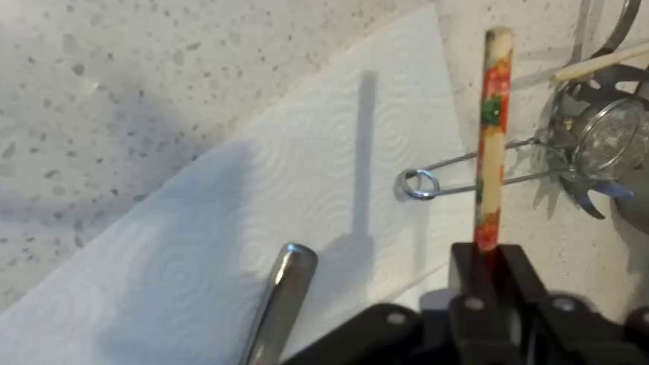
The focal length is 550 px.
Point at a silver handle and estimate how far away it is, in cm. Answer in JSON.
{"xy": [277, 309], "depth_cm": 21.0}
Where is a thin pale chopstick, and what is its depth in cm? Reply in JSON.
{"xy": [491, 137], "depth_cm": 15.5}
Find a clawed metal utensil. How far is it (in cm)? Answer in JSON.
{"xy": [599, 137], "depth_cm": 29.7}
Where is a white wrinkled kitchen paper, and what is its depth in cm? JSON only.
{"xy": [128, 264], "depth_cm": 16.9}
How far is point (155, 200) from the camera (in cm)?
16.8
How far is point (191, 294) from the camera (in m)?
0.19
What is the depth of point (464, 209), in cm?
28.7
